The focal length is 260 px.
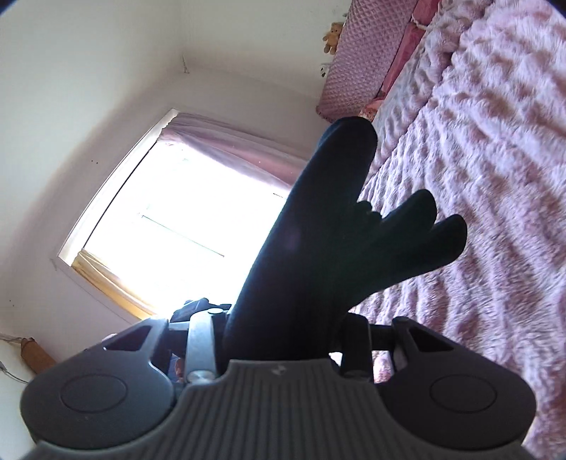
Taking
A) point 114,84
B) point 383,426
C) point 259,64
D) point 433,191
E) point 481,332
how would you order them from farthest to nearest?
1. point 259,64
2. point 114,84
3. point 433,191
4. point 481,332
5. point 383,426

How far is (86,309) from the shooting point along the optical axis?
5.036ft

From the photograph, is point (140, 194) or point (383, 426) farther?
point (140, 194)

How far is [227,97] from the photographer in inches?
90.45

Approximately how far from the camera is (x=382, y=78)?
1.645m

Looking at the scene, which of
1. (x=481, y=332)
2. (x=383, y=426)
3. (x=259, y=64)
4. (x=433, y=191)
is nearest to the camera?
(x=383, y=426)

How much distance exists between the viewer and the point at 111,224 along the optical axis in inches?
81.94

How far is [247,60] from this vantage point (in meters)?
2.270

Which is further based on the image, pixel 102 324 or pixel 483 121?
pixel 102 324

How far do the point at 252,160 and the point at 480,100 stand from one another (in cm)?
185.4

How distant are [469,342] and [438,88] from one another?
670 mm

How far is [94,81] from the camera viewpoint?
59.01 inches

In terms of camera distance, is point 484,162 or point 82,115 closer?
point 484,162

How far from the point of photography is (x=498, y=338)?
0.538 feet

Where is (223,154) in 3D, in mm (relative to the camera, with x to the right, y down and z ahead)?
(-472, -671, 2066)

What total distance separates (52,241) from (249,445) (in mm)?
2405

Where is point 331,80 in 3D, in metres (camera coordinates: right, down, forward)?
(0.436, -1.336, 1.958)

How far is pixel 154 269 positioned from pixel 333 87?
2.298 meters

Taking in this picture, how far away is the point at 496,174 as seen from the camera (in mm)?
243

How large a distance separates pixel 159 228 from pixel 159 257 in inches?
11.71

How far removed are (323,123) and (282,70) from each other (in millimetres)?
704

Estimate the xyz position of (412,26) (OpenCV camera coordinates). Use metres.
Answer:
(0.816, -1.307, 1.097)

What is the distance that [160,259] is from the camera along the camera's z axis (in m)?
2.313
